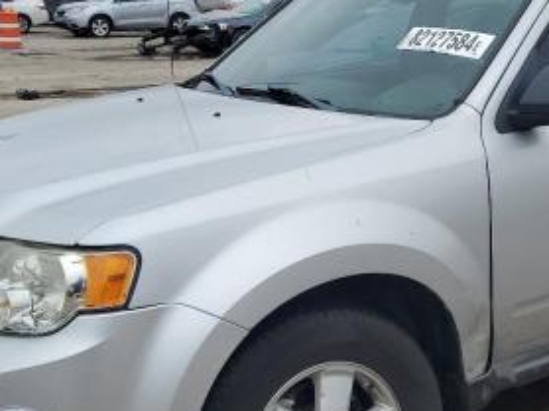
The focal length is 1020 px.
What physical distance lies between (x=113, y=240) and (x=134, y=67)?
1753 cm

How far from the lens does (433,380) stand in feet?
9.59

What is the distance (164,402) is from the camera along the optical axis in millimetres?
2463

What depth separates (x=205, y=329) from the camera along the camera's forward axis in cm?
247

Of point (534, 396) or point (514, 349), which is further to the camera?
point (534, 396)

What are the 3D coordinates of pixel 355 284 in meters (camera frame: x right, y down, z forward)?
(0.23, 0.22, 2.83)

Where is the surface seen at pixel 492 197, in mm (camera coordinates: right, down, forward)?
(650, -25, 2977)

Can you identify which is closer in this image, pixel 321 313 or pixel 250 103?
pixel 321 313

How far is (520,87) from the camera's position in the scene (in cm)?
309

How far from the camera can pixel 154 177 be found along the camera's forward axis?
270 centimetres

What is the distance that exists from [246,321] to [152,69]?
16789mm

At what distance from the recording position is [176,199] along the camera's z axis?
2.58 metres

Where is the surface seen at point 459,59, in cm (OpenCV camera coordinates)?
(59, -47, 321)

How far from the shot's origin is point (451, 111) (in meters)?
3.03

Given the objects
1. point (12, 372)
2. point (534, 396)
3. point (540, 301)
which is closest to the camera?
point (12, 372)

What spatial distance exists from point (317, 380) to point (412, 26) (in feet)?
4.56

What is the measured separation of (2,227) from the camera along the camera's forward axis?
258 cm

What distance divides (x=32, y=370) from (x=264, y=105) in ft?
4.47

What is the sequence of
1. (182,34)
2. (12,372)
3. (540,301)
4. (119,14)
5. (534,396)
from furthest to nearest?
(119,14) > (182,34) > (534,396) > (540,301) > (12,372)

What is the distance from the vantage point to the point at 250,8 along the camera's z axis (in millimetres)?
22845

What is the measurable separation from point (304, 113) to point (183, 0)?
2703cm

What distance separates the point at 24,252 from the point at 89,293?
8.2 inches

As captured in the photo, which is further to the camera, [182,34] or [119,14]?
[119,14]
